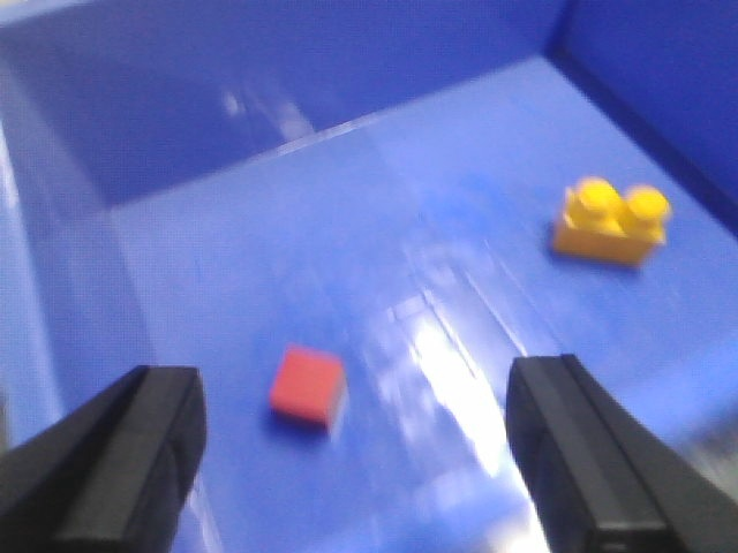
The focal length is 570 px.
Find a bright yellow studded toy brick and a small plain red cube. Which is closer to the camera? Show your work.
Bright yellow studded toy brick: pixel (610, 222), depth ≈ 37.1 cm
Small plain red cube: pixel (309, 386), depth ≈ 32.1 cm
Depths: 32.1 < 37.1
Answer: small plain red cube
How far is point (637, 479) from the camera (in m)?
0.08
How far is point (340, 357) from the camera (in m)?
0.36
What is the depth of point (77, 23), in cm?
32.2
